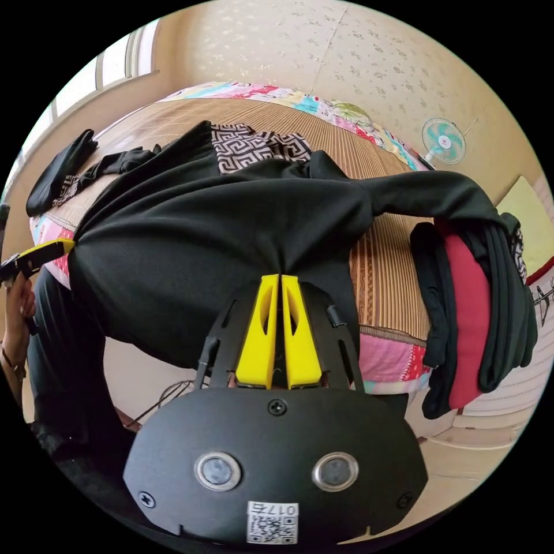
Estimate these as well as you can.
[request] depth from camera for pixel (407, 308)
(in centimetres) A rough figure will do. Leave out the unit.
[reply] 25
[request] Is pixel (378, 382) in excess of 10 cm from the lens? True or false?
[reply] true
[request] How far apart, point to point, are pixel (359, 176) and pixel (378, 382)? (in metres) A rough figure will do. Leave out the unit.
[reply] 0.53
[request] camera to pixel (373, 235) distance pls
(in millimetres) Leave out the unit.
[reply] 297
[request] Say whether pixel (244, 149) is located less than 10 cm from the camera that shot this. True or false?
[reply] false
